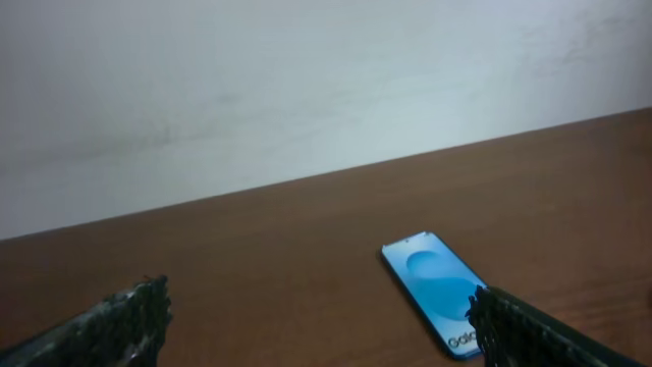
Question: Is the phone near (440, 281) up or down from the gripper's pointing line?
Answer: down

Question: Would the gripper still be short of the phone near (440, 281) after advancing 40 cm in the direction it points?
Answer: No.

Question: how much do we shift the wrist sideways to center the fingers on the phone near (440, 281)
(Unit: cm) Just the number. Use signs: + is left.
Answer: -12.1

